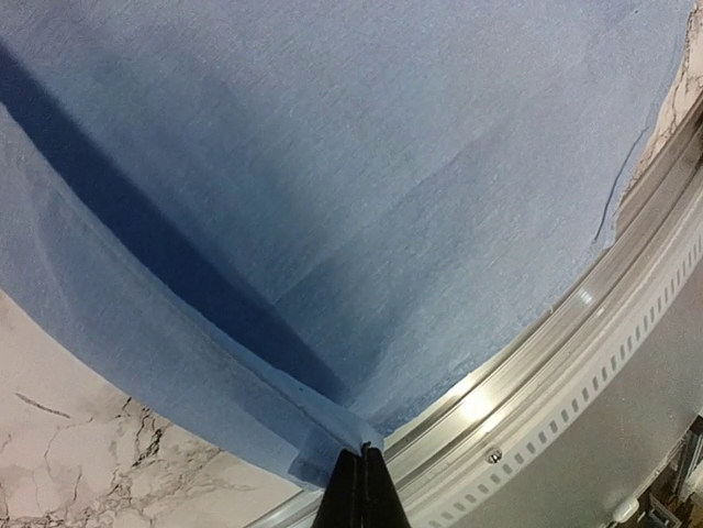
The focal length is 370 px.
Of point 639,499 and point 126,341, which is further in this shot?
point 639,499

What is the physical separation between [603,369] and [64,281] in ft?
0.99

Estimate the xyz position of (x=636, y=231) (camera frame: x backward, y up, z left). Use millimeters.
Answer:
(-183, 24, -171)

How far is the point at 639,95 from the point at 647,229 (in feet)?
0.28

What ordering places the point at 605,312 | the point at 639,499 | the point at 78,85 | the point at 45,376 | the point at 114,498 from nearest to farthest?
1. the point at 78,85
2. the point at 45,376
3. the point at 114,498
4. the point at 605,312
5. the point at 639,499

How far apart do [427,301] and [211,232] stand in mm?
86

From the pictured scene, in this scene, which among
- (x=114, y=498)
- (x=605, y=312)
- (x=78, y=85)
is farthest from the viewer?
(x=605, y=312)

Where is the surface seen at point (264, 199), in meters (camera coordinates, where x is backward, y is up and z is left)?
(-0.117, 0.023, 0.031)

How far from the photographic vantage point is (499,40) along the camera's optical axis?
12.1 cm

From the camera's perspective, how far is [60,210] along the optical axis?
94 millimetres

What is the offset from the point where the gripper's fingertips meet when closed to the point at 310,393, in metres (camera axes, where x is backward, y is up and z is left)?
(-0.049, 0.005, 0.020)

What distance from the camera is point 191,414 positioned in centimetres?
13.1

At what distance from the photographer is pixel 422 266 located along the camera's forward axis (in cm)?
14.2

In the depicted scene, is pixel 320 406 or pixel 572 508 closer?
pixel 320 406

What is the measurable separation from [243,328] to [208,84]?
0.08 metres

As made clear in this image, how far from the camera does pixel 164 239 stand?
0.363ft

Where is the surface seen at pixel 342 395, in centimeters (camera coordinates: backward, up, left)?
(-14.9, -5.2, 0.7)

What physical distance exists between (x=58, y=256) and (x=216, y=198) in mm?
61

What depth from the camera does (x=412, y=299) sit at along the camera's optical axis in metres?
0.14

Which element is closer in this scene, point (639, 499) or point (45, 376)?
point (45, 376)

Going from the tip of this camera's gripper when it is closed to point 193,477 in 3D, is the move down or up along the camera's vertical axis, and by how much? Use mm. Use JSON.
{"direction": "down", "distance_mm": 44}

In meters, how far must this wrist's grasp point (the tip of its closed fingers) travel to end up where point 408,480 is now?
0.12

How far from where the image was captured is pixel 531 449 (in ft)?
0.70

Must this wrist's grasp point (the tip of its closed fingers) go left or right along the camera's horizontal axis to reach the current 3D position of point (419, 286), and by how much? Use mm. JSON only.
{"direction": "right", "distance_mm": 23}

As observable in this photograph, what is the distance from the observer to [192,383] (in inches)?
4.92

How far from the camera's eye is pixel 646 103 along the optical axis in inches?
5.99

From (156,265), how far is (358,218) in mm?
72
